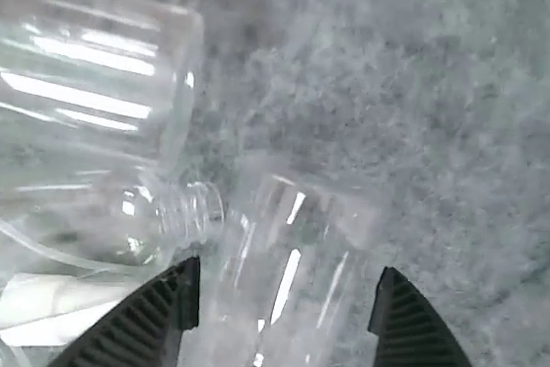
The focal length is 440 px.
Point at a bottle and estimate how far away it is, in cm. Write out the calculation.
Position in the image: (301, 229)
Endpoints: (206, 286), (338, 329)
Apparent size = sqrt((338 - 206)**2 + (329 - 286)**2) = 139 px
Actual size ~ 4.9 cm
Depth = focal length * actual size / apparent size = 440 * 4.9 / 139 = 15.5 cm
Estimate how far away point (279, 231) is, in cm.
14.9
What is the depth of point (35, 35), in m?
0.14
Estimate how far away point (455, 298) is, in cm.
15.3
